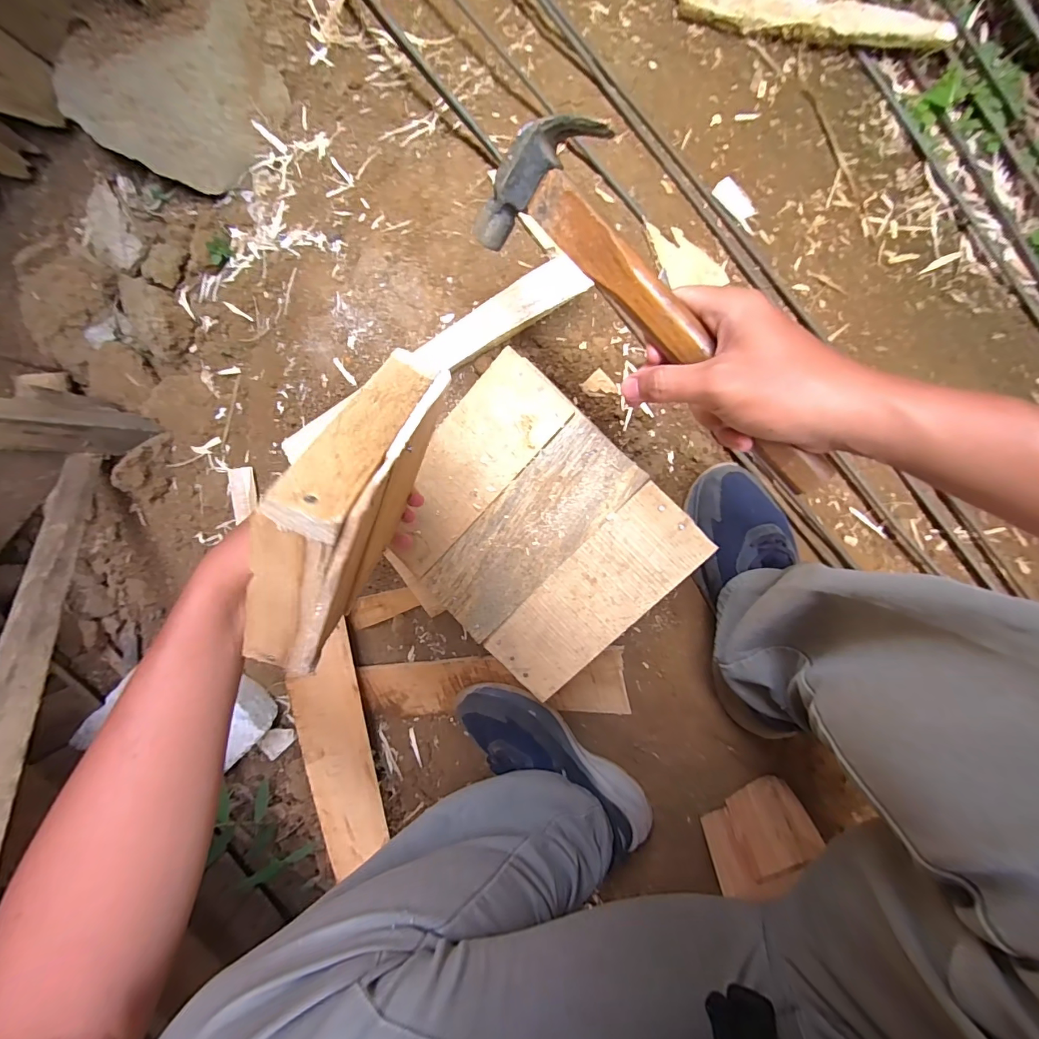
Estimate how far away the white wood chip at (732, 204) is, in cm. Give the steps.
Edge pixels: (713, 188), (753, 234)
Real size ≈ 7.2 cm
Size in pixels = √((753 - 713)² + (234 - 188)²) = 61 px
Focal length ≈ 440 px
Depth = focal length · real size / size in pixels = 440 · 7.2 / 61 = 51.9 cm
